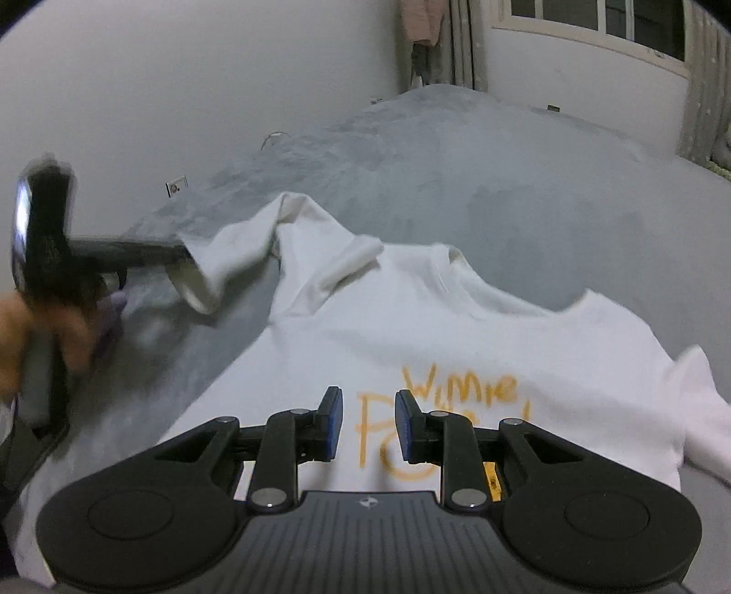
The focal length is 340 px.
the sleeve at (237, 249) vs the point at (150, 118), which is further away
the point at (150, 118)
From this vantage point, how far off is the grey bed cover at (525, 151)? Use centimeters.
62.8 centimetres
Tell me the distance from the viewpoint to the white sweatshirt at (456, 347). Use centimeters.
26.8 centimetres
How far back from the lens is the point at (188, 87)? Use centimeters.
93.9 centimetres
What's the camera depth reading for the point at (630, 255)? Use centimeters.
35.3 centimetres
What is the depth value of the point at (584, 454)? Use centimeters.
6.6 centimetres
